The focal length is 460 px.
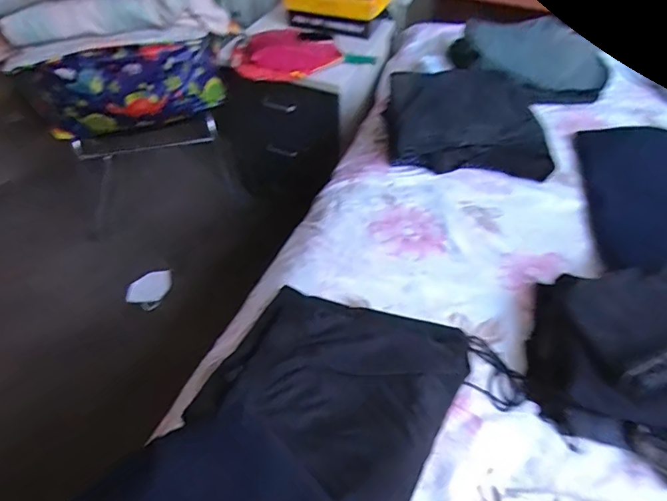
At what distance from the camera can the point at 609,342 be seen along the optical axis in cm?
64.7

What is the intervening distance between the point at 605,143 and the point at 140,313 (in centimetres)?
151.9

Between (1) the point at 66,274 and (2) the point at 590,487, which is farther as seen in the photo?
(1) the point at 66,274

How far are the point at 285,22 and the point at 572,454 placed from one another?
1422 mm

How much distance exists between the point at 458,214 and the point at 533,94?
0.512 m

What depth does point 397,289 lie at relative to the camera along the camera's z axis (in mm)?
836

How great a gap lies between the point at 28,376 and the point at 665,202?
1851mm

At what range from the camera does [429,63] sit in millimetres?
1386

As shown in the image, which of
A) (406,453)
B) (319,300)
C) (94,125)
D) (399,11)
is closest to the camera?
(406,453)

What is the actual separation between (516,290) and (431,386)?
0.272 metres

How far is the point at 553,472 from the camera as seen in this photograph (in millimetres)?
642

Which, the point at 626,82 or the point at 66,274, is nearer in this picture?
the point at 626,82

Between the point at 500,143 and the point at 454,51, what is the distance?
480 millimetres

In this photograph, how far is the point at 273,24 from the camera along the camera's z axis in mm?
1485

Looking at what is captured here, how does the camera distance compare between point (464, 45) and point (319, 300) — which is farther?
point (464, 45)

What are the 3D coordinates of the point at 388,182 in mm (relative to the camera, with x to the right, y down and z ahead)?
(124, -155, 1046)

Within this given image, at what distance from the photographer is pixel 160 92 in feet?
4.000

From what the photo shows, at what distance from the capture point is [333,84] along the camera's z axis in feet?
4.426

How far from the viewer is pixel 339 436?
2.021 ft

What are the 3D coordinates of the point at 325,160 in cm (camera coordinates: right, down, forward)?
(-2.6, -30.7, 158.4)

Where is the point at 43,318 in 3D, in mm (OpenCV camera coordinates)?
(-927, 216, 1477)

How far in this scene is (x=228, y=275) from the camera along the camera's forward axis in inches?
68.08

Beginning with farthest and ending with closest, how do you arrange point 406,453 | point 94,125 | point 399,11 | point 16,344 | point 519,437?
point 399,11, point 16,344, point 94,125, point 519,437, point 406,453
